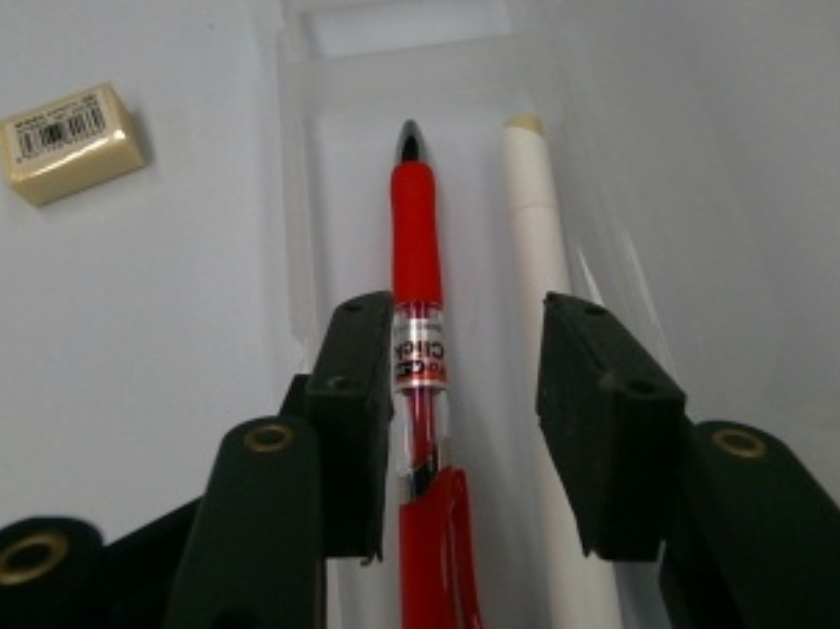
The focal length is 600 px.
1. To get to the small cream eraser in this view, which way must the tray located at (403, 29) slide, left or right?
Left.
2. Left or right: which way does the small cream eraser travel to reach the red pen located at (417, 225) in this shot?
Right.
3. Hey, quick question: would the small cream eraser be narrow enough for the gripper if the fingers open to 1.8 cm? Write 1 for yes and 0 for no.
0
